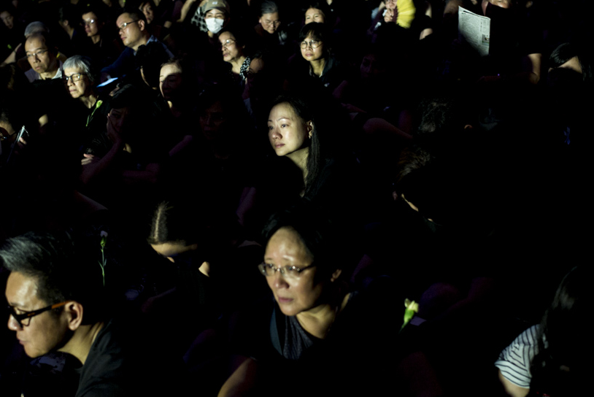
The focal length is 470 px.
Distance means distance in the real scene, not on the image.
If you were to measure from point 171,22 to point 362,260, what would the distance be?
18.9 ft

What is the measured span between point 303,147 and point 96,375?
1.93m

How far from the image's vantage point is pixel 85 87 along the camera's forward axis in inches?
180

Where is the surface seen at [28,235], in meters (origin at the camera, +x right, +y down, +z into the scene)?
(-1.08, 0.15, 1.90)

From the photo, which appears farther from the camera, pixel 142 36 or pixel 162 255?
pixel 142 36

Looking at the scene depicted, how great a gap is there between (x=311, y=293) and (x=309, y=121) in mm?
1525

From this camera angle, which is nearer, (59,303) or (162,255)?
(59,303)

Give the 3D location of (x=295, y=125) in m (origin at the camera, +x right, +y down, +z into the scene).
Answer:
(-0.01, -0.48, 3.12)

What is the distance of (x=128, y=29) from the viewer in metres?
5.36

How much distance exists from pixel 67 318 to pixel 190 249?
80cm

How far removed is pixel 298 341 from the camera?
6.67 ft

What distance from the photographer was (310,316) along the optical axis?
6.68 ft

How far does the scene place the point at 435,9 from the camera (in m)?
6.46

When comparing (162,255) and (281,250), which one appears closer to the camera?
(281,250)

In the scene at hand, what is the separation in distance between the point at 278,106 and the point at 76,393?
81.1 inches

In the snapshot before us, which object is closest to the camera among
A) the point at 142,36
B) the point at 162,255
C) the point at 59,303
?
the point at 59,303

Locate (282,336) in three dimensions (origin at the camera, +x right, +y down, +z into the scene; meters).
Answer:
(-0.06, 0.59, 2.05)

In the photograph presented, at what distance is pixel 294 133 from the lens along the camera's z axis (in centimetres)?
312

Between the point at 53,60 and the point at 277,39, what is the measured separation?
8.43ft

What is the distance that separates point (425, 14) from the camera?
6139mm

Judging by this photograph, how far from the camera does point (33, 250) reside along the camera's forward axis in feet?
6.12

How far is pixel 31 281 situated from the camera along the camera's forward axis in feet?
6.04

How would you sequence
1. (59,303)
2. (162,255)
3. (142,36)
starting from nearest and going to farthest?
(59,303)
(162,255)
(142,36)
